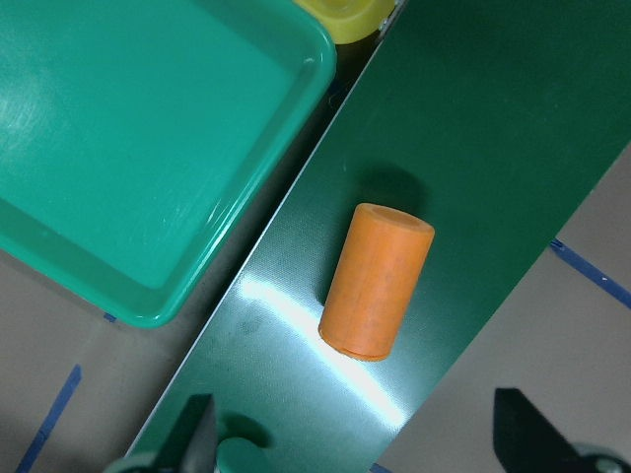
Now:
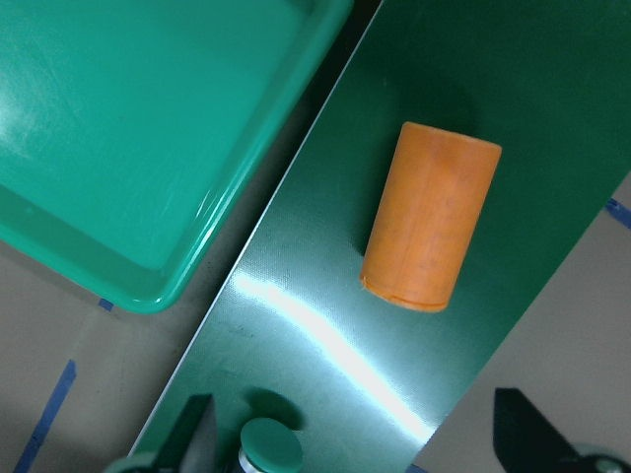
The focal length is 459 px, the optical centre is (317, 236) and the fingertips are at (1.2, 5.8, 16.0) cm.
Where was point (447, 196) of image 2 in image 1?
[386, 272]
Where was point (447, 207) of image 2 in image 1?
[386, 280]
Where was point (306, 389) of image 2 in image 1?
[275, 414]
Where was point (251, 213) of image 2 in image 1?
[242, 245]
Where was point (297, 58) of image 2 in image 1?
[285, 118]
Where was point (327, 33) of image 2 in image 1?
[311, 99]
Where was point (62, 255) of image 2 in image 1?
[73, 275]
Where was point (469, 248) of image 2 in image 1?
[406, 312]
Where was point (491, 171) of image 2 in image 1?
[425, 252]
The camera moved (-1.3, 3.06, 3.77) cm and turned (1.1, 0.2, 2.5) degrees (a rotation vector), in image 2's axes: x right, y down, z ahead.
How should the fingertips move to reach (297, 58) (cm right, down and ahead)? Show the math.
In image 1: (285, 118)
Lens distortion: small
Without the rotation = (285, 118) rotated by (-1.1, -0.2, -2.5) degrees = (279, 129)
Parallax in y = 129 - 58 = 71 px
Pixels from centre = 129 - 236 = -107 px
Depth = (focal length × move down - pixels from centre × move ahead) / parallax = (459 × 3.06 - (-107) × 3.77) / 71 = (1404.54 - (-403.39)) / 71 = 1807.93 / 71 = 25.5 cm
Right of the camera = (x - centre x) × depth / focal length = (297 - 317) × 25.5 / 459 = -1.1 cm
Down from the camera = (y - centre y) × depth / focal length = (58 - 236) × 25.5 / 459 = -9.9 cm
Offset = (right, down, depth) - fingertips = (-1.1, -9.9, 25.5) - (1.2, 5.8, 16.0) = (-2.3, -15.7, 9.5) cm
Between the fingers? no
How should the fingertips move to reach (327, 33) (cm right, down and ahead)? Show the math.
In image 1: (311, 99)
Lens distortion: small
Without the rotation = (311, 99) rotated by (-1.1, -0.2, -2.5) degrees = (304, 109)
Parallax in y = 109 - 33 = 76 px
Pixels from centre = 109 - 236 = -127 px
Depth = (focal length × move down - pixels from centre × move ahead) / parallax = (459 × 3.06 - (-127) × 3.77) / 76 = (1404.54 - (-478.79)) / 76 = 1883.33 / 76 = 24.8 cm
Right of the camera = (x - centre x) × depth / focal length = (327 - 317) × 24.8 / 459 = 0.5 cm
Down from the camera = (y - centre y) × depth / focal length = (33 - 236) × 24.8 / 459 = -11.0 cm
Offset = (right, down, depth) - fingertips = (0.5, -11.0, 24.8) - (1.2, 5.8, 16.0) = (-0.7, -16.8, 8.8) cm
Between the fingers? no
